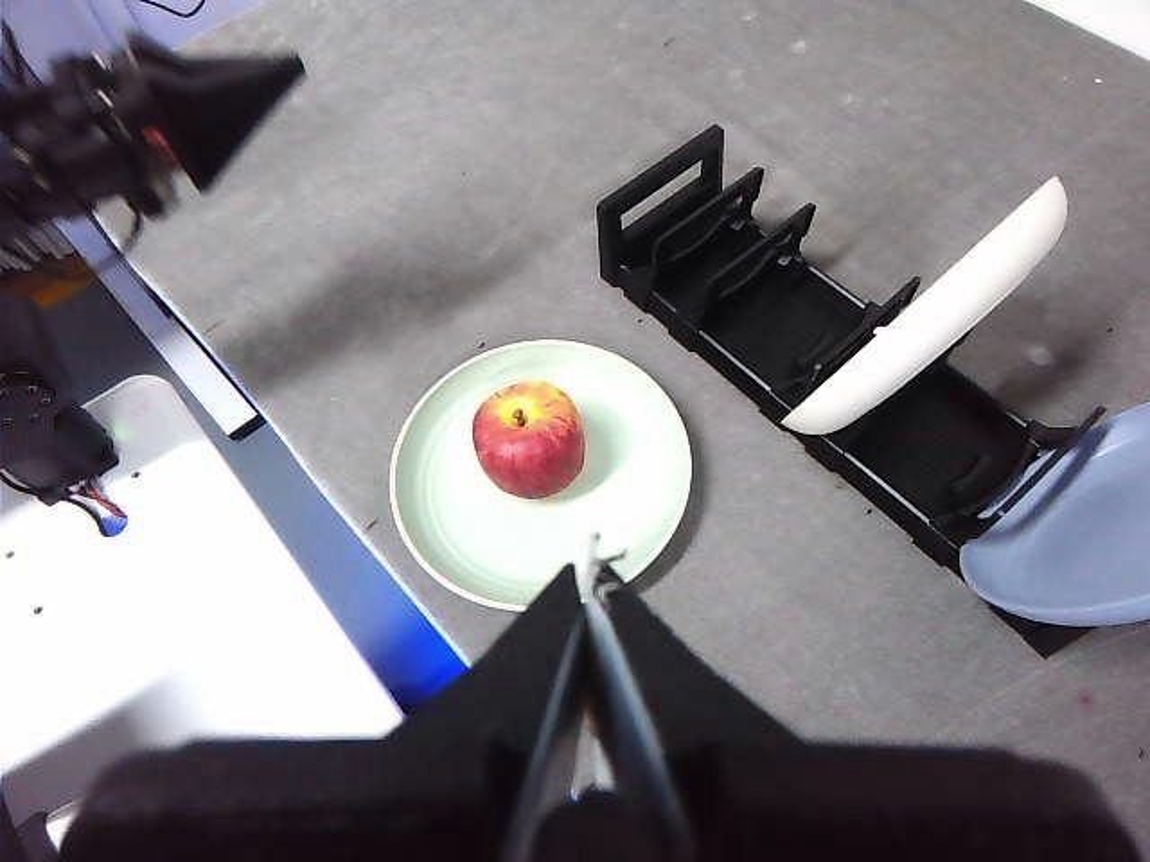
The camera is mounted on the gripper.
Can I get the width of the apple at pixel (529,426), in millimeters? approx. 67mm
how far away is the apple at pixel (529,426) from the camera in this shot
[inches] approx. 19.5in
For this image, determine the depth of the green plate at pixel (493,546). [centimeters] approx. 52.7cm
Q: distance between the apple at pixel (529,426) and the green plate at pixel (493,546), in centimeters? approx. 8.8cm
